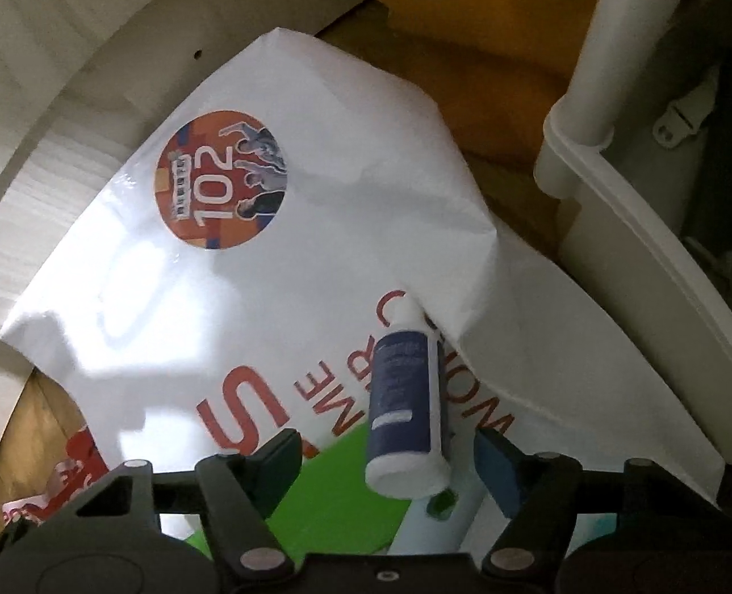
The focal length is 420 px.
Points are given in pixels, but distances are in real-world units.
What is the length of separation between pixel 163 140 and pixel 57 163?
0.068 m

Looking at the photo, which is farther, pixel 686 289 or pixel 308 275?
pixel 308 275

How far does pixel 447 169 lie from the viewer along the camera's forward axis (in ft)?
0.469

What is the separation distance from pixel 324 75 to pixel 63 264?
200mm

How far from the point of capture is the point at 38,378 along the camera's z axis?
10.03 inches

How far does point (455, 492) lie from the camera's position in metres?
0.184

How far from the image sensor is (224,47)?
0.218 metres

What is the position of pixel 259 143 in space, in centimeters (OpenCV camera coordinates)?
(-6.2, -9.0, 22.8)

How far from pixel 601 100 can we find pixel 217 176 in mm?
203

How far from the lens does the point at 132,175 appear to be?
22.2 cm

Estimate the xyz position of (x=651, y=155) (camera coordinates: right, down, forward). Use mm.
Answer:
(180, -95, 213)

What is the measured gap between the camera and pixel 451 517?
0.180m

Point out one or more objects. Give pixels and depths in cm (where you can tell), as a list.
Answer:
- white printed bag [259, 311]: 22.6 cm
- pale tube [431, 526]: 18.0 cm
- white cap [404, 312]
- green box [339, 502]: 18.9 cm

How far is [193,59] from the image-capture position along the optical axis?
210 millimetres

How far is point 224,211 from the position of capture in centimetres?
23.2

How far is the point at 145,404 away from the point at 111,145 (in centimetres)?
15.7

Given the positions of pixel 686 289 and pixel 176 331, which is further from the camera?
pixel 176 331

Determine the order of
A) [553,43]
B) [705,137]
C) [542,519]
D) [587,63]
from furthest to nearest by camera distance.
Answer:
1. [705,137]
2. [553,43]
3. [587,63]
4. [542,519]
